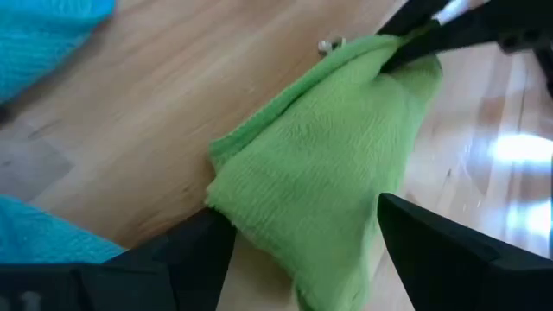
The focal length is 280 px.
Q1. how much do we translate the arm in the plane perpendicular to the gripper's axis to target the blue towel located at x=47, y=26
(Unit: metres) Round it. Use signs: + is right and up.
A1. (-0.08, 0.06)

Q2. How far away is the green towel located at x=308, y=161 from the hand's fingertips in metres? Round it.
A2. 0.02

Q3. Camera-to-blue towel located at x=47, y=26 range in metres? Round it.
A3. 0.08

